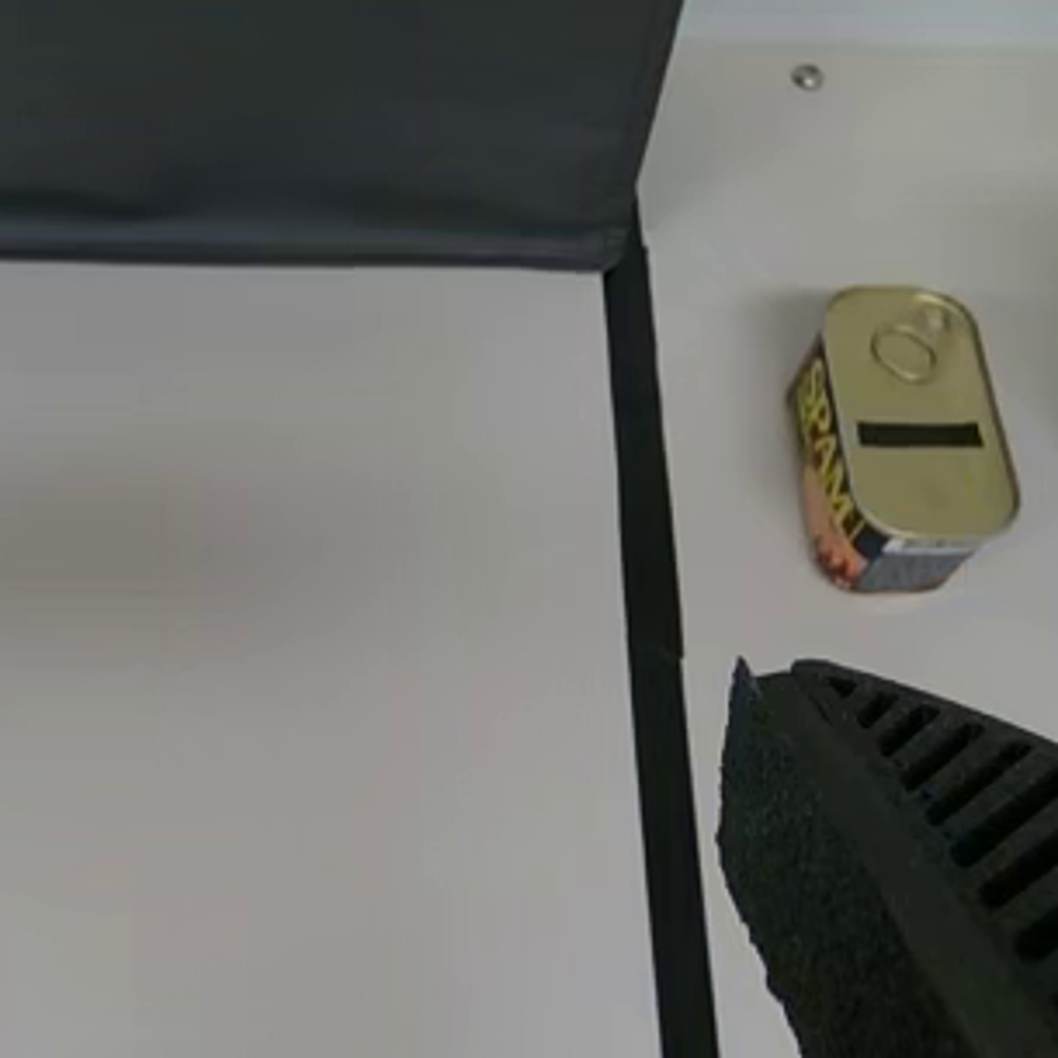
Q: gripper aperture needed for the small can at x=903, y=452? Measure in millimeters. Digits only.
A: 65
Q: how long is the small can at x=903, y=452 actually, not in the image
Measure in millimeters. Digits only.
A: 110
